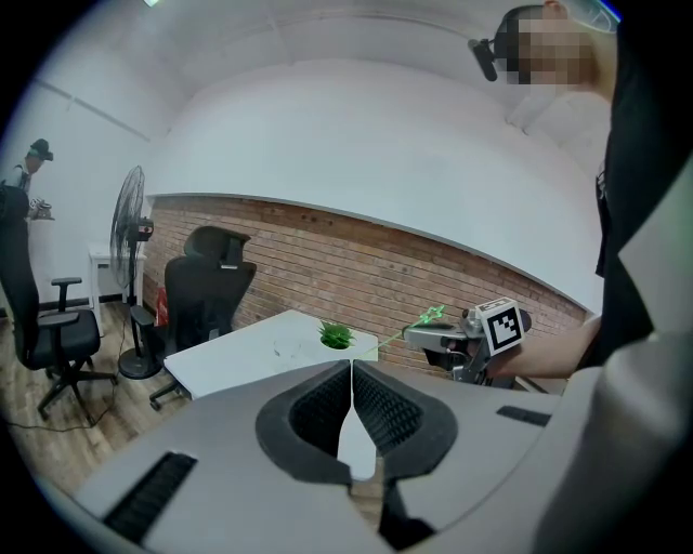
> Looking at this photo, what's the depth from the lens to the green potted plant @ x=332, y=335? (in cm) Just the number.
55.9
